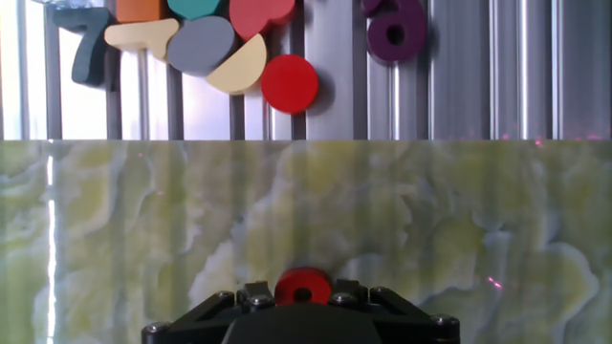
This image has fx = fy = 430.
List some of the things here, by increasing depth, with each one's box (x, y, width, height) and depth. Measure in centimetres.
- red round block: [274, 268, 58, 38], 24.9 cm
- red heart block: [261, 54, 58, 61], 25.1 cm
- yellow semicircle block: [207, 34, 61, 61], 25.3 cm
- gray oval block: [167, 16, 71, 60], 25.5 cm
- dark number seven: [54, 8, 60, 79], 25.7 cm
- beige number block: [104, 19, 76, 44], 25.7 cm
- purple number six: [361, 0, 66, 63], 25.8 cm

